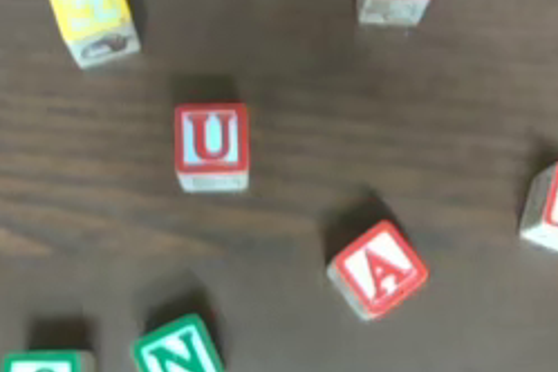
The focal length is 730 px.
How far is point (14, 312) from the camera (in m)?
0.317
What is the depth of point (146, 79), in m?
0.339
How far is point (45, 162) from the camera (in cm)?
32.9
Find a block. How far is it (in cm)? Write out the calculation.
Position in the image: (379, 267)
Edge pixels: (344, 296), (410, 246)
Apparent span = sqrt((410 - 344)**2 + (296 - 246)**2) = 83 px
True span ~ 3.4 cm
Distance from the camera = focal length * true span / apparent span = 730 * 3.4 / 83 = 29.9 cm
